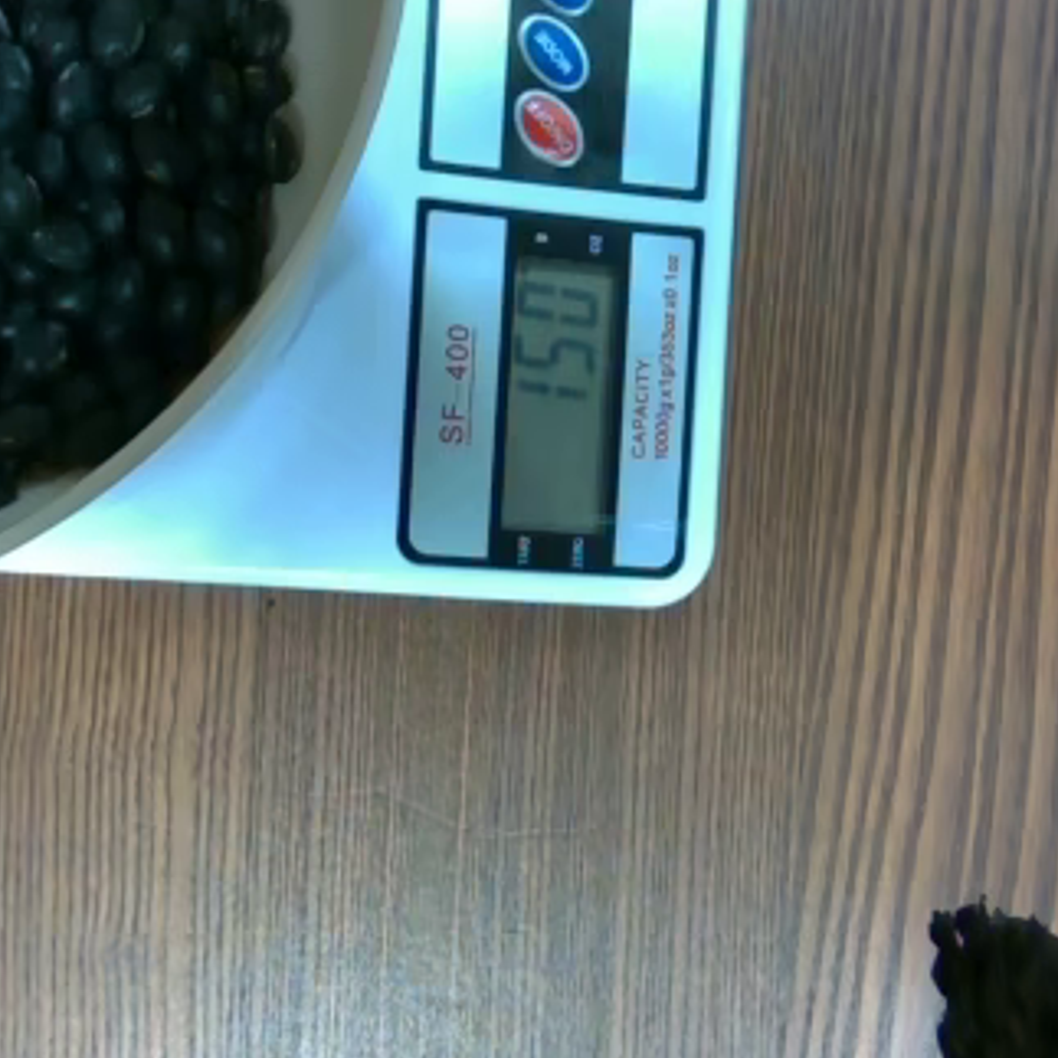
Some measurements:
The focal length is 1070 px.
> the display how wide
1.9 cm
> how long the display is?
5.1 cm
> How far back from the lens is the display?
20.2 cm
